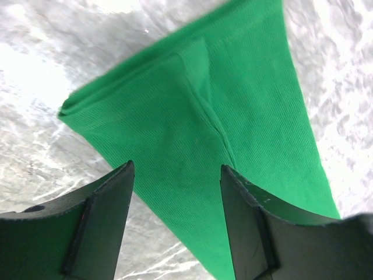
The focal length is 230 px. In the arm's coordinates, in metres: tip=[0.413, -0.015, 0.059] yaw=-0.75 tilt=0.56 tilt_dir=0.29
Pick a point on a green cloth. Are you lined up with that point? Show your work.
Green cloth: at (233, 122)
Going straight down, the gripper lands at: (163, 143)
Offset right in the picture ≈ 0.061 m
Offset up in the picture ≈ 0.013 m
Picture right, in the arm's axes = (cos(yaw), sin(yaw)) = (cos(-0.75), sin(-0.75)) = (0.732, -0.682)
Picture up, in the arm's axes = (-sin(yaw), cos(yaw)) = (0.682, 0.732)
Move = offset right × picture right + offset up × picture up = 0.061 × (0.732, -0.682) + 0.013 × (0.682, 0.732) = (0.054, -0.032) m
New position = tip + move = (0.413, -0.015) + (0.054, -0.032) = (0.467, -0.047) m
Length of the move = √(0.054² + (-0.032)²) = 0.063 m
Lined up (within 0.02 m)? 0.063 ≥ 0.02, so no
